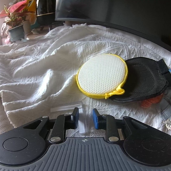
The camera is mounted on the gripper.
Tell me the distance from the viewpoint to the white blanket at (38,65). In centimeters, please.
24.6 centimeters

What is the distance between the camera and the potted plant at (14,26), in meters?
0.340 meters

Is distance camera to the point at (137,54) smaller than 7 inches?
no

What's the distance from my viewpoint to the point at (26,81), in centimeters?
22.9 centimeters

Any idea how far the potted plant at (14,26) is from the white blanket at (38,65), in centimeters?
36.1 centimeters

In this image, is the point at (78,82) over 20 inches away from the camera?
no

